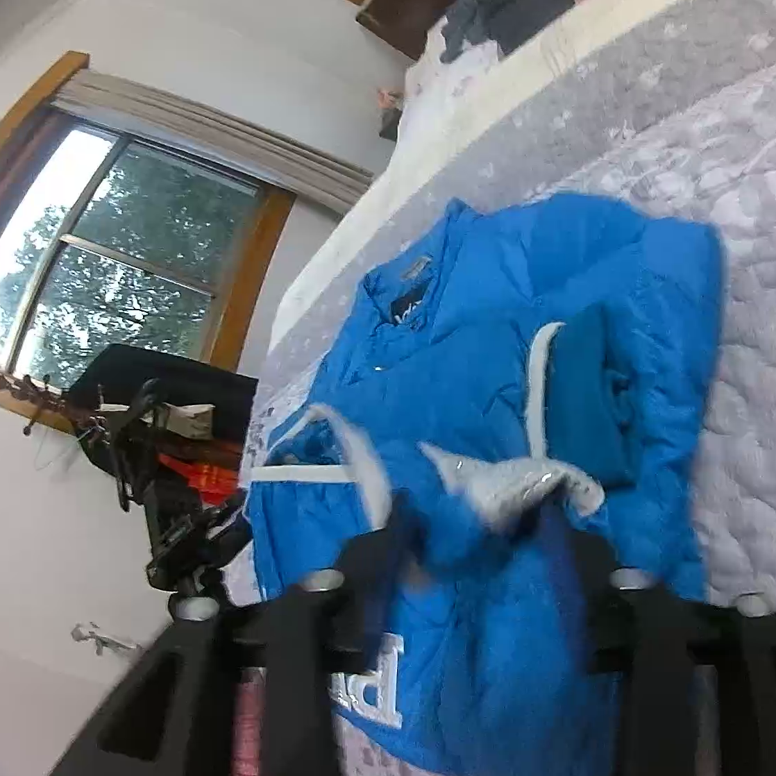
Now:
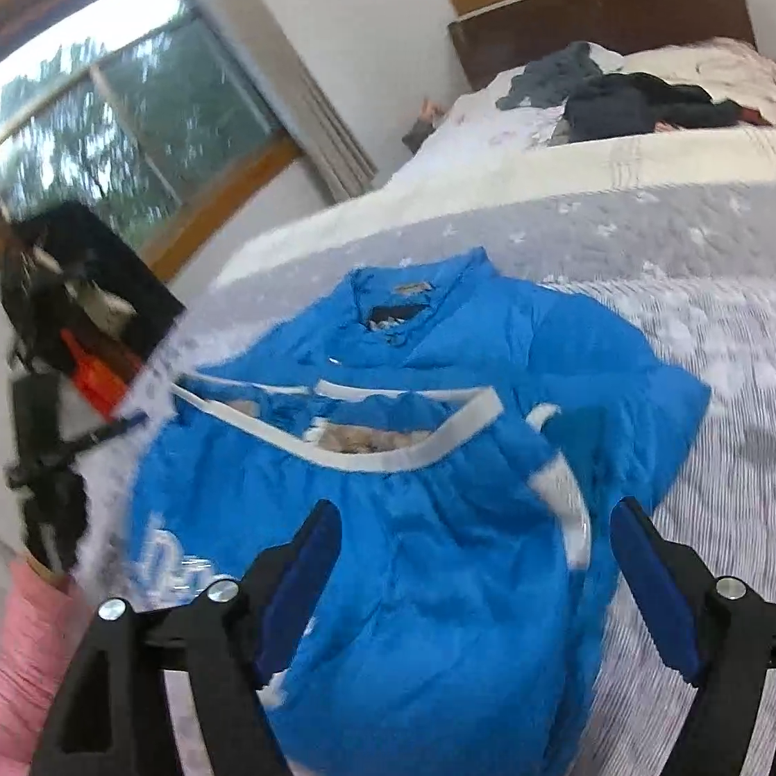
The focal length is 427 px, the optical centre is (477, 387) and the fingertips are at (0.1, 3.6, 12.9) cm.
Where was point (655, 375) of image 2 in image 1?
[643, 240]
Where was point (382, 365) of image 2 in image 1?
[413, 353]
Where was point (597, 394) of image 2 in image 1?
[601, 289]
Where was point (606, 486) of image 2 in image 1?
[635, 389]
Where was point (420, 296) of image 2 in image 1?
[425, 271]
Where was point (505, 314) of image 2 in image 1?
[496, 250]
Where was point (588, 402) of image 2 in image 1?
[587, 303]
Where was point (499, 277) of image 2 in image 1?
[481, 218]
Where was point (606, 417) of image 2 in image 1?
[608, 310]
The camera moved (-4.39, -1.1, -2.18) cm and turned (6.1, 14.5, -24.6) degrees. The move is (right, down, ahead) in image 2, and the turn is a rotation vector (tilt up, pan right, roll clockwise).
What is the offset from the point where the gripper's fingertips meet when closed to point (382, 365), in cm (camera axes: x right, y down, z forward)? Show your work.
Match in image 1: (413, 353)
Lens distortion: small
Corrected for the turn = (413, 353) rotated by (-6.1, -14.5, 24.6) degrees = (312, 348)
Disparity in x = 312 − 382 = -70 px
Pixels from centre = 312 − 477 = -165 px
Depth = (focal length × move right − pixels from centre × move ahead) / disparity = (427 × (-4.39) − (-165) × (-2.18)) / (-70) = (-1874.53 − 359.7) / (-70) = -2234.23 / (-70) = 31.9 cm
Right of the camera = (x − centre x) × depth / focal length = (382 − 477) × 31.9 / 427 = -7.1 cm
Down from the camera = (y − centre y) × depth / focal length = (365 − 387) × 31.9 / 427 = -1.6 cm
From the fingertips = (right, down, depth) − fingertips = (-7.1, -1.6, 31.9) − (0.1, 3.6, 12.9) = (-7.2, -5.2, 19.0) cm
Between the fingers? no
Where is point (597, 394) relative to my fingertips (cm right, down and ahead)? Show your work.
Match in image 1: (601, 289)
Lens distortion: small
Corrected for the turn = (601, 289) rotated by (-6.1, -14.5, 24.6) degrees = (510, 373)
Disparity in x = 510 − 597 = -87 px
Pixels from centre = 510 − 477 = 33 px
Depth = (focal length × move right − pixels from centre × move ahead) / disparity = (427 × (-4.39) − 33 × (-2.18)) / (-87) = (-1874.53 − (-71.94)) / (-87) = -1802.59 / (-87) = 20.7 cm
Right of the camera ≈ 6.0 cm
Down from the camera ≈ 0.3 cm
From the fingertips = (right, down, depth) − fingertips = (6.0, 0.3, 20.7) − (0.1, 3.6, 12.9) = (5.9, -3.3, 7.8) cm
Between the fingers? no
